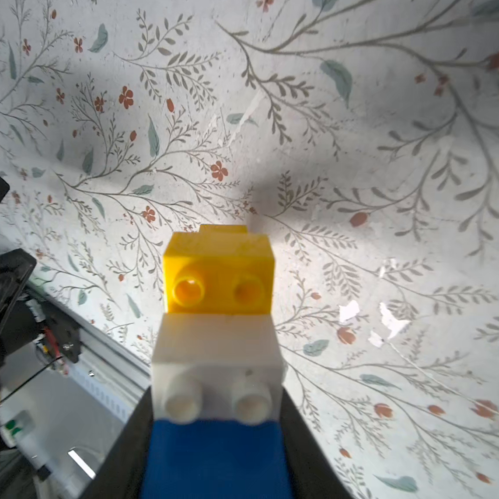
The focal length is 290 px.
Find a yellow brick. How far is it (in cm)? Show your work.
Position in the image: (218, 261)
Edge pixels: (164, 268), (273, 270)
Apparent span = sqrt((273 - 164)^2 + (270 - 268)^2) = 109 px
True span ≈ 3.2 cm
Distance from the camera = focal length * true span / apparent span = 290 * 3.2 / 109 = 8.5 cm
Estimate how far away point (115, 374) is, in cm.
39.7
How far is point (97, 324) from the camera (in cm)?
38.5
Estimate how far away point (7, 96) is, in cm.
34.4
